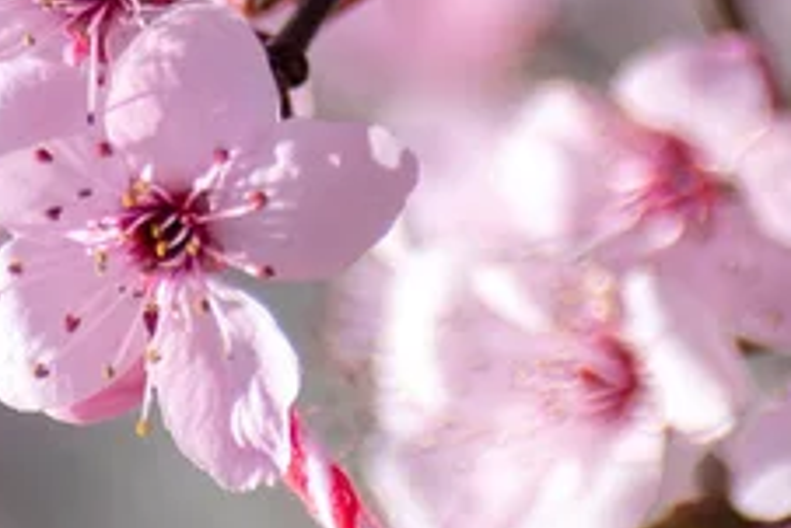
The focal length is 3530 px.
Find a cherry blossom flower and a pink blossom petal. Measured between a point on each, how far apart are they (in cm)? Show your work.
Cherry blossom flower: pixel (173, 243), depth ≈ 18.8 cm
Pink blossom petal: pixel (225, 382), depth ≈ 18.5 cm
Offset in the image plane ≈ 0.8 cm
Depth offset = 18.8 − 18.5 = 0.3 cm
Total distance = √(offset in the image plane² + depth offset²) = √(0.8² + 0.3²) = 0.9 cm
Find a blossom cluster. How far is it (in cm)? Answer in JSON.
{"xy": [92, 92], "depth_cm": 18.4}
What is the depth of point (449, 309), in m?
0.22
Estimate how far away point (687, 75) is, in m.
0.21
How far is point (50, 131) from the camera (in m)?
0.18
